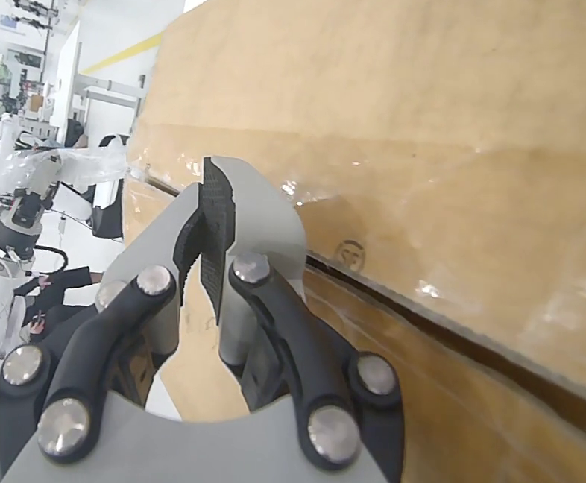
farther from camera: point (x=530, y=73) than point (x=286, y=194)?
No.

farther from camera: point (x=121, y=41) than point (x=549, y=310)?
Yes.

From point (x=549, y=310), how far is point (x=460, y=210)? Use a full sentence.
The actual distance between point (x=549, y=310) and point (x=460, y=210) is close to 2.4 cm.

Tell me the distance from the viewpoint to point (x=460, y=210). Use a full sentence.
From the lens, point (x=460, y=210) is about 8.7 cm away.

